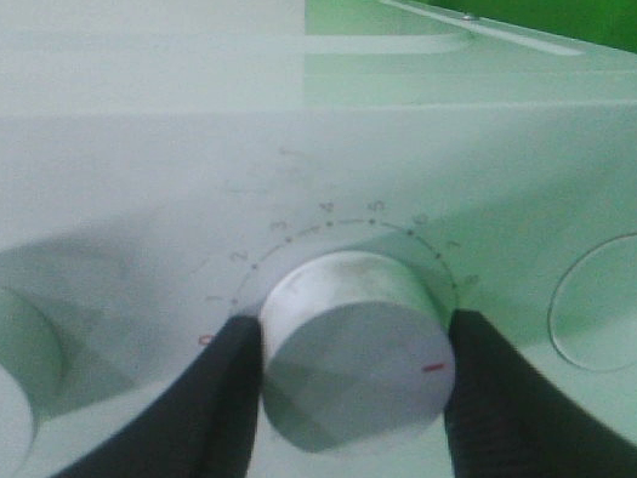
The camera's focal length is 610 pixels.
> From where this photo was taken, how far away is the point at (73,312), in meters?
~0.111m.
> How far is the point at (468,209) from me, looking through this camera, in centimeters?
~11.3cm.
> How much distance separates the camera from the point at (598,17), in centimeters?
~20.3cm.
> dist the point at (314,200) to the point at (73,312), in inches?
~1.9in.
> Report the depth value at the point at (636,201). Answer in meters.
~0.122m.
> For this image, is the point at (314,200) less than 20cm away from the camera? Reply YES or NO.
YES.
